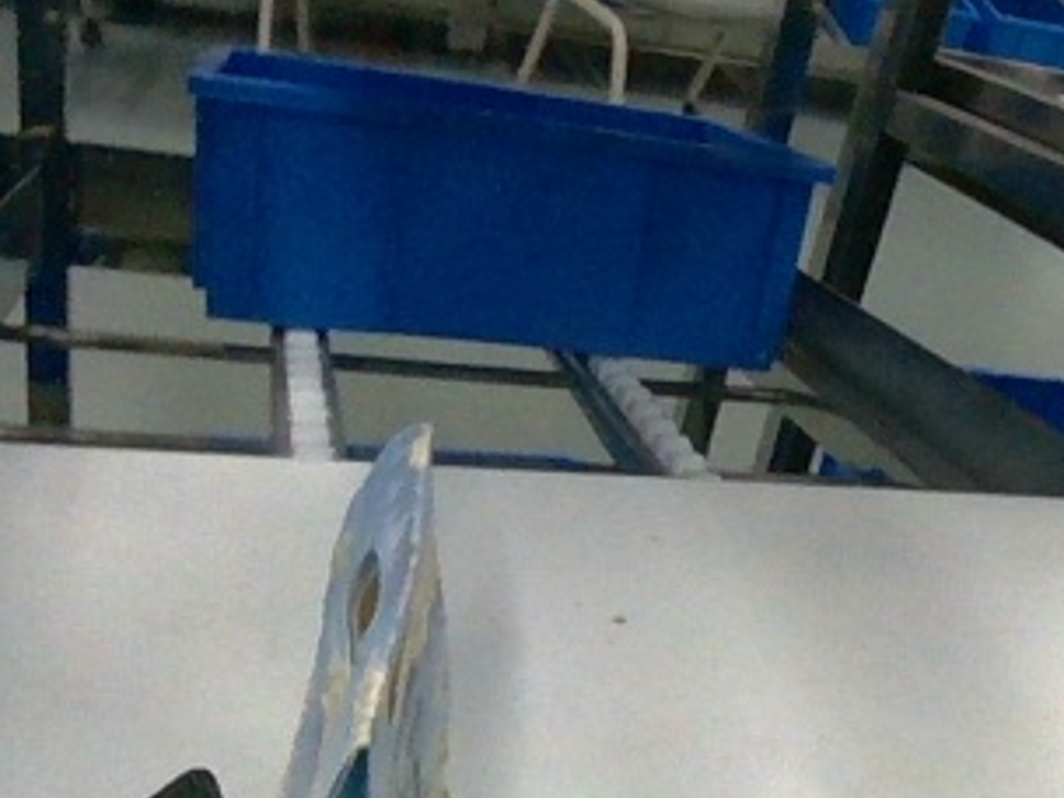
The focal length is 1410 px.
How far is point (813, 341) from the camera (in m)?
1.224
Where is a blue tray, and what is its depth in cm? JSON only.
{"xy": [369, 197], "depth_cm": 100.4}
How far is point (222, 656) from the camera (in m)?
0.510
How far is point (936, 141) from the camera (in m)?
1.244
